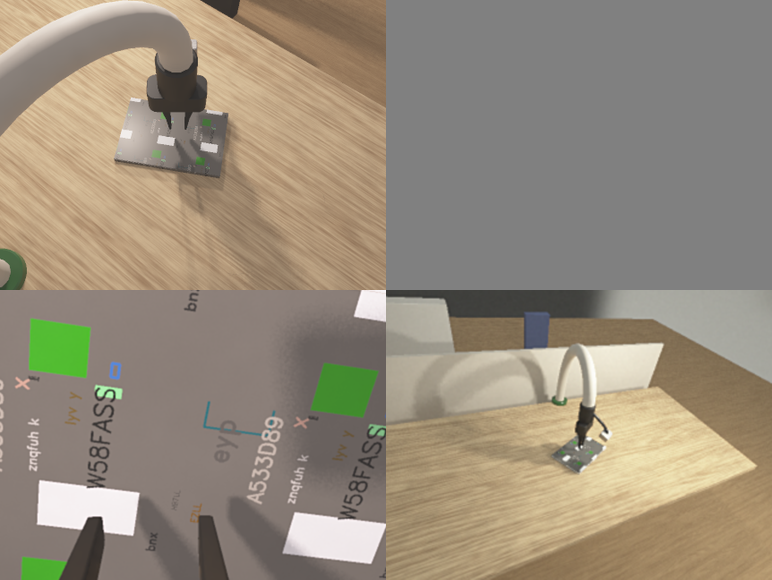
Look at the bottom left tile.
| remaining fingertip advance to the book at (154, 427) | 3 cm |
